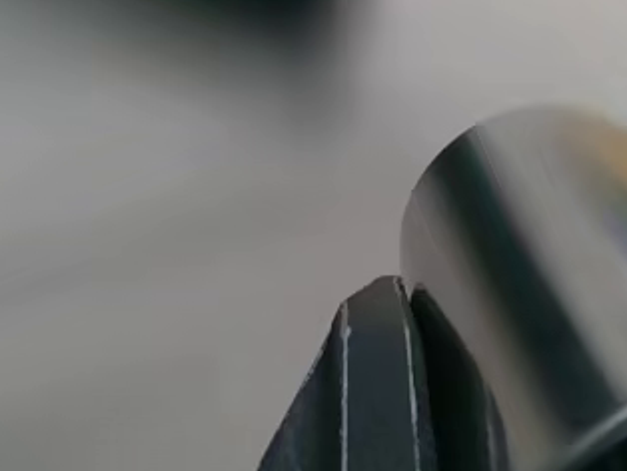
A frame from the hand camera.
what's the real distance pixel (282, 450) to pixel (438, 456)
Answer: 0.5 in
From where this photo was taken, how far away is pixel (438, 456)?
Answer: 2.5 in
depth of pixel (282, 450)
Answer: 2.7 in
From this vantage point, how far off is pixel (390, 288)?
Answer: 3.1 in
